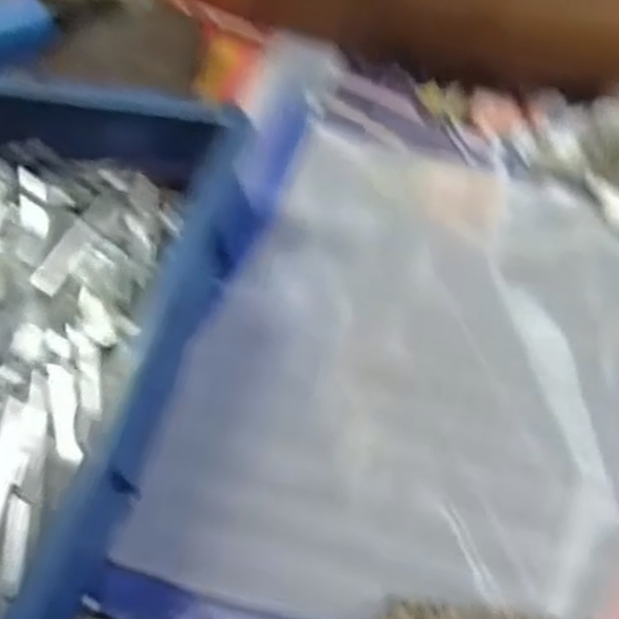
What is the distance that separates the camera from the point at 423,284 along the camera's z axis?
499 millimetres

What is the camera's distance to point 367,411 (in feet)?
1.51

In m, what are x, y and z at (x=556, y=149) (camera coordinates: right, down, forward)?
(0.166, -0.106, 0.528)

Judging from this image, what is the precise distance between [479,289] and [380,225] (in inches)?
3.14

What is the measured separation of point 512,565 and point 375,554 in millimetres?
70

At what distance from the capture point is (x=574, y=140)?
0.53 metres

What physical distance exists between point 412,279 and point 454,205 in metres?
0.07

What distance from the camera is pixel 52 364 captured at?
467 mm

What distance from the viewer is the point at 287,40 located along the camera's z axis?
0.62m

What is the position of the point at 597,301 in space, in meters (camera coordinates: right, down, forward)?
(0.172, -0.005, 0.465)

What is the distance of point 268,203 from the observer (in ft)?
1.76

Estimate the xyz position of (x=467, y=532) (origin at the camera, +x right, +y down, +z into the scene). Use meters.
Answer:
(0.083, 0.116, 0.410)

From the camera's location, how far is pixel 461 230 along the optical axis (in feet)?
1.70

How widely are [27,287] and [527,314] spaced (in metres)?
0.29

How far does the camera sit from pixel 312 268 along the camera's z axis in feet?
1.68

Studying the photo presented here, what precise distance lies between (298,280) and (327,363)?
0.06m

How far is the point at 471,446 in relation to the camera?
43.7 centimetres

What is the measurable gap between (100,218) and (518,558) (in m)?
0.32
